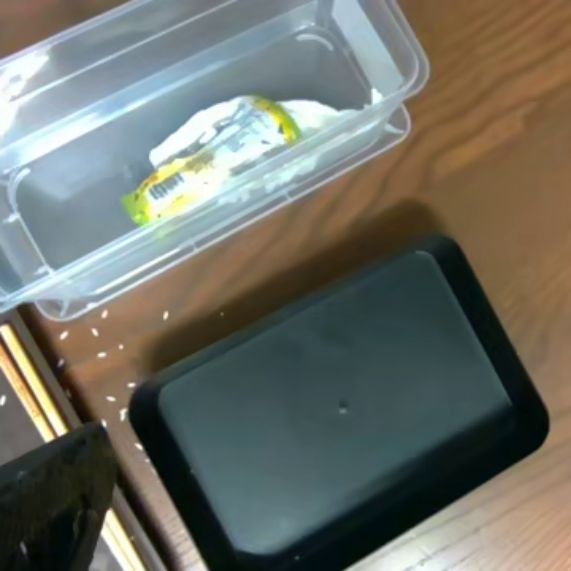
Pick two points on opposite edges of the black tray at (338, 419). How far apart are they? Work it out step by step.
Real size ≈ 28.1 cm
Edge pixels: (177, 509), (505, 335)
Size in pixels = √((505 - 177)² + (509 - 335)²) = 371 px
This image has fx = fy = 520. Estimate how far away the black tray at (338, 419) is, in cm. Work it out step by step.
Distance = focal length · real size / size in pixels = 520 · 28.1 / 371 = 39.4 cm
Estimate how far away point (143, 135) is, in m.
0.406
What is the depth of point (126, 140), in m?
0.404
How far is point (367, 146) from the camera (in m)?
0.427
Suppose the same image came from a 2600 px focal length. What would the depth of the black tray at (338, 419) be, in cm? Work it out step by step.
Distance = focal length · real size / size in pixels = 2600 · 28.1 / 371 = 196.9 cm
